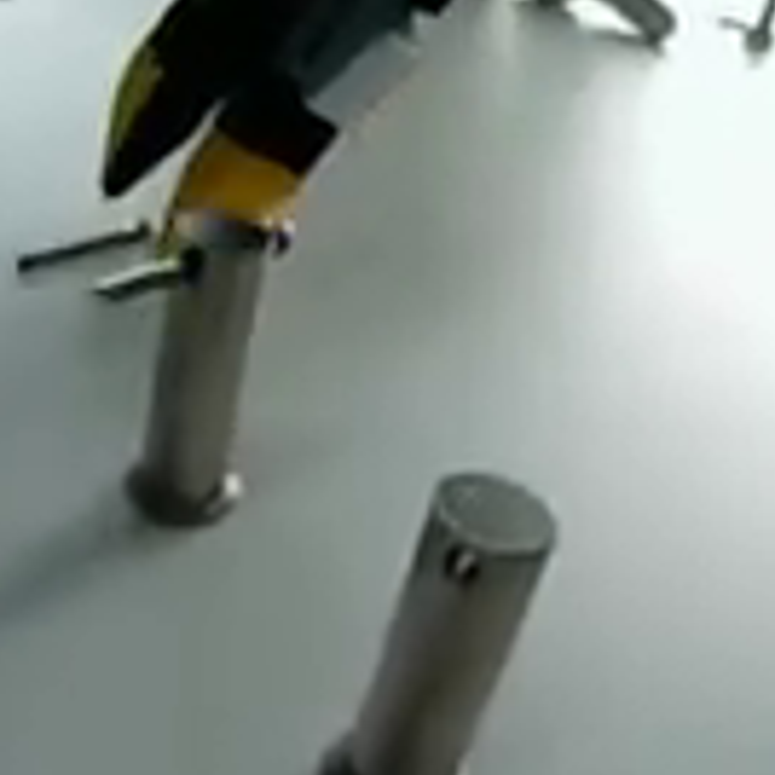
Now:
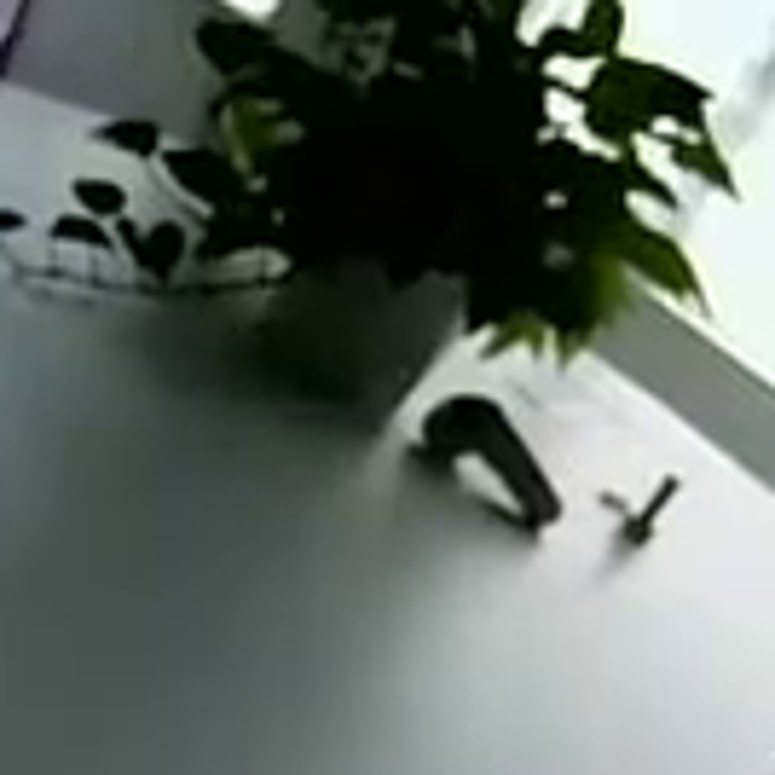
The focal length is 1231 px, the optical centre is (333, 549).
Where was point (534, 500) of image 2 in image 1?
[651, 20]
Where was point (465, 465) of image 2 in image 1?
[577, 4]
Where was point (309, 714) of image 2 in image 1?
[467, 162]
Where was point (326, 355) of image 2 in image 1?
out of view
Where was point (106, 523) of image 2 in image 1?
hidden
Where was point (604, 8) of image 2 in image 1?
out of view
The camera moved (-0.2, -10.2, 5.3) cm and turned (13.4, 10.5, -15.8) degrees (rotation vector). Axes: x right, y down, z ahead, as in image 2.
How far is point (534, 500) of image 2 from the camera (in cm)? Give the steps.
In image 1: (651, 20)
Lens distortion: too large to triangulate
Depth by eye ≈ 90.6 cm
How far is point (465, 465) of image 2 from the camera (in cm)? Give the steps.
In image 1: (577, 4)
Lens distortion: too large to triangulate
Depth by eye ≈ 95.9 cm
